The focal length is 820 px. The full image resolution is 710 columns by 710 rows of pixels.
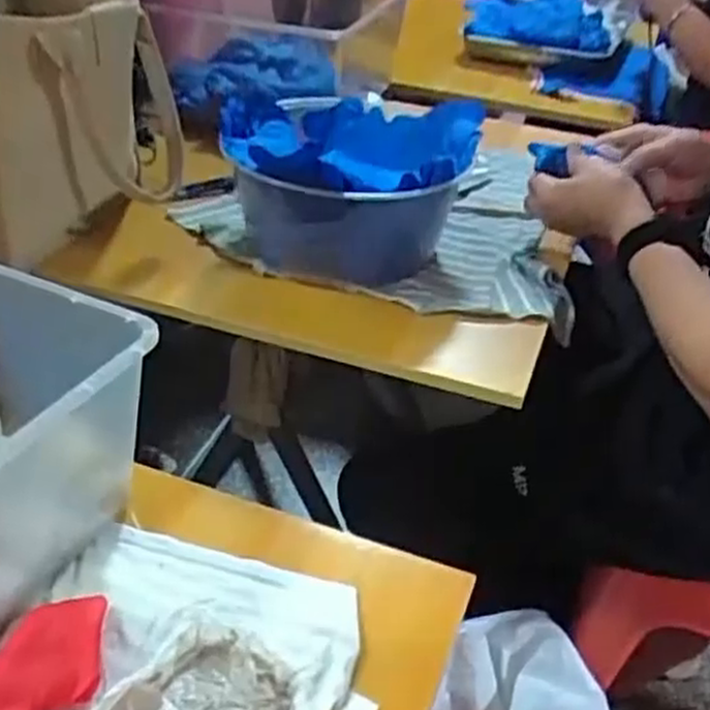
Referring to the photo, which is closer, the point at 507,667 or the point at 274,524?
the point at 274,524

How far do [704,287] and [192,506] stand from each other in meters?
0.432

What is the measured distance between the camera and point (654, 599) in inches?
32.28

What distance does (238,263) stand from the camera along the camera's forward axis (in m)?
0.786

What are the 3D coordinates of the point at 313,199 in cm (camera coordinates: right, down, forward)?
(-3.4, -12.6, 68.7)

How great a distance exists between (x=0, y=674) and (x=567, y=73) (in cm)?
130.9

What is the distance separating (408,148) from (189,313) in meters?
0.277

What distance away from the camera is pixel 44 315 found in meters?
0.551

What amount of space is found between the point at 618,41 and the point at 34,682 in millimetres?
1466

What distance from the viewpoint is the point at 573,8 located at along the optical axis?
1492 mm

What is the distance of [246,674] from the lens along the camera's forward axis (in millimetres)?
465

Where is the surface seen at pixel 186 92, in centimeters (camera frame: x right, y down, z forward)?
(-21.2, -32.7, 106.3)

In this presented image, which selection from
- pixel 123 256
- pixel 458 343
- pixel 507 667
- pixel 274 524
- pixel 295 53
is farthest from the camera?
pixel 295 53

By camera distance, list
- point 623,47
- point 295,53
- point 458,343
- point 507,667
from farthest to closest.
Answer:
point 623,47 → point 295,53 → point 507,667 → point 458,343

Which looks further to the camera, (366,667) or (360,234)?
(360,234)

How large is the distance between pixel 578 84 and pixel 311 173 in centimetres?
88.2

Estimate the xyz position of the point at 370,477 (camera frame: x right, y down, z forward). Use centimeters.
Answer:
(1.7, 14.1, 93.3)

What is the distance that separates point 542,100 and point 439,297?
0.797m

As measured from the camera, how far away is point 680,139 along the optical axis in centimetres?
84.2

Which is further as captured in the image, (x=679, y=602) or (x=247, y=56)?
(x=247, y=56)

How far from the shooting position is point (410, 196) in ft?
2.299

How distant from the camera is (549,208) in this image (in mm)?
768

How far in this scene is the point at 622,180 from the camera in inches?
29.99
